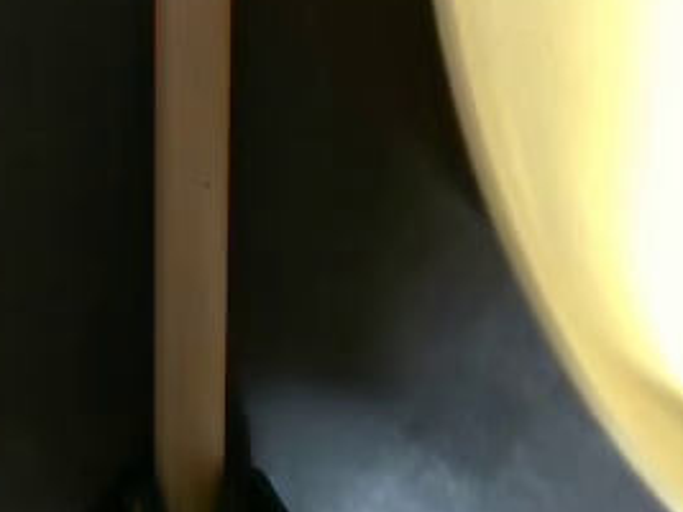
Compute the depth of the surface at (530, 444) in camera coordinates. Roughly is fine. Tell me briefly. Answer: About 102 mm from the camera.
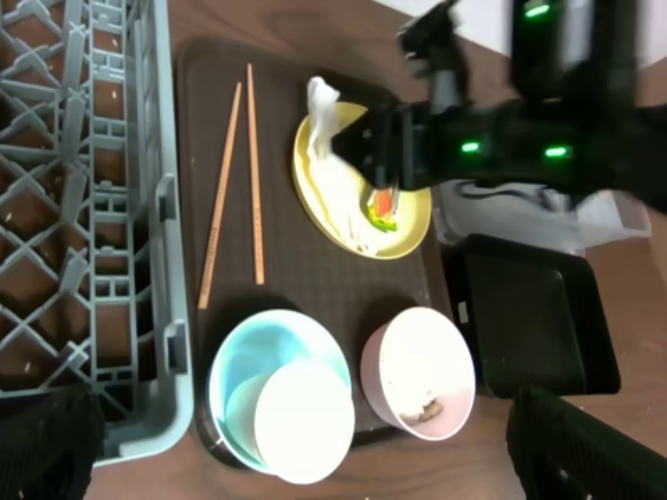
Compute the depth of the surface at (577, 309) in camera coordinates. Roughly is fine. Tell me briefly. Answer: About 672 mm from the camera.
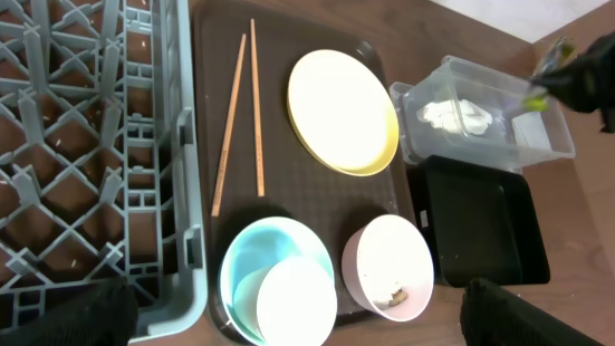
Compute the depth of the surface at (537, 237) in camera coordinates. Roughly is fine. Tell me briefly. Answer: About 632 mm from the camera.
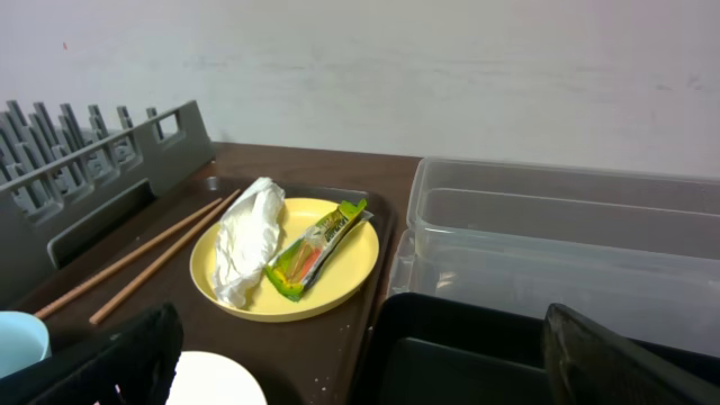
Compute the depth of the surface at (57, 207) in camera coordinates. Roughly is fine. Tell me briefly. Answer: About 366 mm from the camera.
